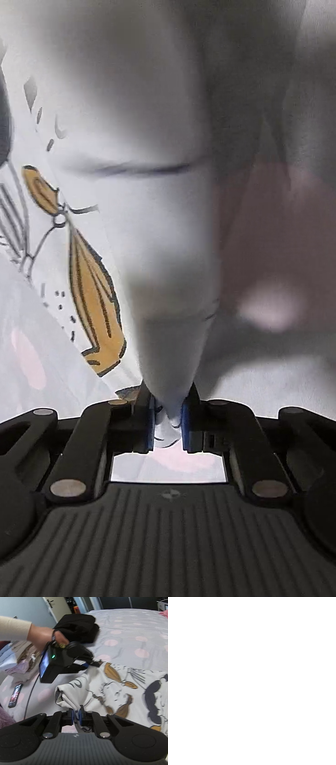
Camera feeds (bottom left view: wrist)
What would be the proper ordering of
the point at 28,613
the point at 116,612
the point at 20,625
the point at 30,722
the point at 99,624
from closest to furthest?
the point at 30,722
the point at 20,625
the point at 99,624
the point at 116,612
the point at 28,613

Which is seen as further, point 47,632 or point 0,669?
point 0,669

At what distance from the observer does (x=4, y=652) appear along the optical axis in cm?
36.6

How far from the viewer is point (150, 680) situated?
24.9cm

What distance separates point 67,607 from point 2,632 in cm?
279.6

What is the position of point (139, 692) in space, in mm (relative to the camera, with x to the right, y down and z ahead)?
(159, 33, 245)

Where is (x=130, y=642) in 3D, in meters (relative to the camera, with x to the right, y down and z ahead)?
(0.247, -0.204, 0.441)

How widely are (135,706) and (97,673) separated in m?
0.16

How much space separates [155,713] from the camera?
0.19 meters

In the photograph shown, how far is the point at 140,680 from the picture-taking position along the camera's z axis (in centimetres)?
26.1

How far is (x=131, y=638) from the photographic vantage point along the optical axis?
18.14 inches

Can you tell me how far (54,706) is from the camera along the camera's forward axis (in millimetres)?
328

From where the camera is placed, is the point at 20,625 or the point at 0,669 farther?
the point at 0,669

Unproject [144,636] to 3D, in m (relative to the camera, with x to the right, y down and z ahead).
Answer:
(0.364, -0.266, 0.447)

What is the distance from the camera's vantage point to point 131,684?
26.6cm

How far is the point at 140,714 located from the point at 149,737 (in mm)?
203

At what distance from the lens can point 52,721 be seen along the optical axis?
7.3 cm

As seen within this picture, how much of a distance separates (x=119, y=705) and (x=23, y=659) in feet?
1.58

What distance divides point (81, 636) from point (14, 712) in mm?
527

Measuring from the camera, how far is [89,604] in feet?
9.77

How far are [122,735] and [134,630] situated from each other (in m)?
0.67

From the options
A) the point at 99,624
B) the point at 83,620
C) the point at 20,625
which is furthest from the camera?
the point at 99,624

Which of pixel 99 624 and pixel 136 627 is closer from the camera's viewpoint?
pixel 136 627
